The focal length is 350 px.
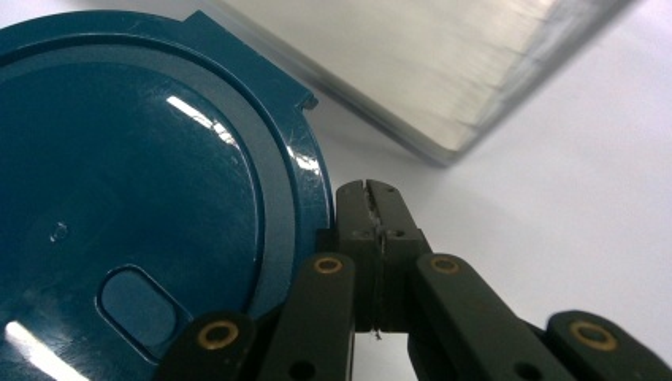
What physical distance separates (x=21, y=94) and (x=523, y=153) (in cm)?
20.4

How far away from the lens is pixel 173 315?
0.090m

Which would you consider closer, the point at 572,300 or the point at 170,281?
the point at 170,281

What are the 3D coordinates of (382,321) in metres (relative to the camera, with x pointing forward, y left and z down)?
(0.079, -0.011, 0.030)

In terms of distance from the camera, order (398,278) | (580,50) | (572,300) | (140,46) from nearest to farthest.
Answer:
(398,278), (140,46), (572,300), (580,50)

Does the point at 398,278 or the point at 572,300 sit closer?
the point at 398,278

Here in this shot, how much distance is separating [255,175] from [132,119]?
3.9 cm

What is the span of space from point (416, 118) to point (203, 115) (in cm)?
10.3

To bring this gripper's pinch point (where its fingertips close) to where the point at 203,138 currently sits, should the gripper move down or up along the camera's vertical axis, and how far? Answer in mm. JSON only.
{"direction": "up", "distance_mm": 21}

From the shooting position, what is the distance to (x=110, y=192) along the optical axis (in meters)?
0.094

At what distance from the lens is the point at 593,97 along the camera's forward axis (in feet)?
0.618

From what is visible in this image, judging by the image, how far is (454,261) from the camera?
2.93 inches

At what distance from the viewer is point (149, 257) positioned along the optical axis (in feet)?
0.303

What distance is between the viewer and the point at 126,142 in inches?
3.77

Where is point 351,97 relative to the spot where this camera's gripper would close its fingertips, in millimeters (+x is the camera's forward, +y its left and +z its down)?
(64, 1, -54)

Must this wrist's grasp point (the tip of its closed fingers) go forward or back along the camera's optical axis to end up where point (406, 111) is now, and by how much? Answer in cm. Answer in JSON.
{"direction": "forward", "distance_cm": 5.5}

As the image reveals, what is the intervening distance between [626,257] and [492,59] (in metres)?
0.118

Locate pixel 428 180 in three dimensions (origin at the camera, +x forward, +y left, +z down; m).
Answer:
(0.174, -0.047, -0.005)

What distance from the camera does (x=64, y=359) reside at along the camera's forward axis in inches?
3.38

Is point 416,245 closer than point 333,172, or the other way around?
point 416,245

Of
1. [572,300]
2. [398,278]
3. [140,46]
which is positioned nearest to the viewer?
[398,278]

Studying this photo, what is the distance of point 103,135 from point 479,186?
0.158 metres

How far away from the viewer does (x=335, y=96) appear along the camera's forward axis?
184 mm

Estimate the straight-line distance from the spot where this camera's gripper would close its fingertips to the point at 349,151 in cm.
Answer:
6.9

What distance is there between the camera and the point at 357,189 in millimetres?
123

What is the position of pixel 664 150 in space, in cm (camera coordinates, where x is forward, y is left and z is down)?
(18.2, -17.5, -2.1)
